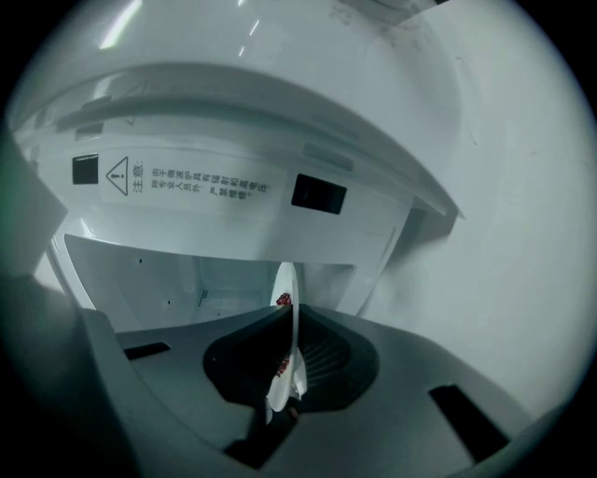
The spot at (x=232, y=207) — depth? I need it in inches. 1.9
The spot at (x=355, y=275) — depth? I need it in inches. 3.3
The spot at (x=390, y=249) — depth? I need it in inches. 3.2
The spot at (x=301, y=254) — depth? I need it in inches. 2.5
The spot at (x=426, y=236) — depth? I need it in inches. 2.9
